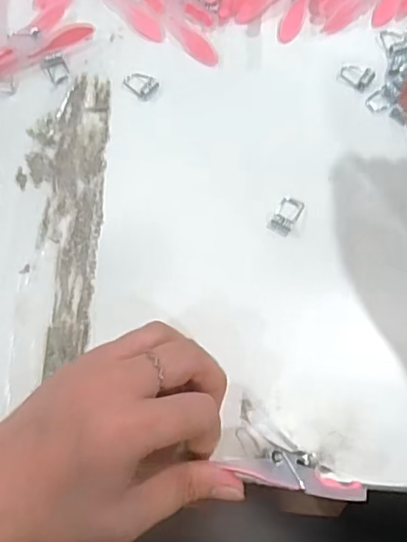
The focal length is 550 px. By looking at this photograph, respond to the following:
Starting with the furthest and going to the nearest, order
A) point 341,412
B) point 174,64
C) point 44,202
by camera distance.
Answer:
point 174,64 > point 44,202 > point 341,412

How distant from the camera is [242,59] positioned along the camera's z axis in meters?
0.387

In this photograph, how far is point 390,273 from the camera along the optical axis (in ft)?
1.086

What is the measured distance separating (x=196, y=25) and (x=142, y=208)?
15.3 cm

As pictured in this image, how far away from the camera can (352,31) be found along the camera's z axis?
1.323ft

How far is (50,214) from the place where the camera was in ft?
1.091

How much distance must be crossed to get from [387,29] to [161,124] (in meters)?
0.188

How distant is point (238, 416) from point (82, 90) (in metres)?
0.234

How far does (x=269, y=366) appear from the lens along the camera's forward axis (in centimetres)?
30.4

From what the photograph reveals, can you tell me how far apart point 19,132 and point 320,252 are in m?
0.205

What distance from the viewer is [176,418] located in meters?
0.239

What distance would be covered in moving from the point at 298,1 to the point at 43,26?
185 mm

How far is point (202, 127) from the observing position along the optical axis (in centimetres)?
36.3

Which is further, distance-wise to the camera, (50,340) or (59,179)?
(59,179)

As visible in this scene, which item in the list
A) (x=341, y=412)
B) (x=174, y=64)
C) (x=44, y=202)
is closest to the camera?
(x=341, y=412)

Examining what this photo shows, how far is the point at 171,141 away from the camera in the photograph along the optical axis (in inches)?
14.09

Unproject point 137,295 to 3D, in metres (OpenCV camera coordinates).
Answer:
(-0.038, 0.014, 0.316)

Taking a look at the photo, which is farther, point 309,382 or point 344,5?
point 344,5

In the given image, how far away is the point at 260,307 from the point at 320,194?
0.284 ft

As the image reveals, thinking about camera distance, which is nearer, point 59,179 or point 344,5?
point 59,179

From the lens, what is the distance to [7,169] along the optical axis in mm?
341

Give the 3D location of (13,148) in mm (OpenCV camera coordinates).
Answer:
(-121, -78, 347)

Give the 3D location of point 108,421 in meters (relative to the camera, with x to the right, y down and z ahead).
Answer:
(-0.039, 0.061, 0.226)
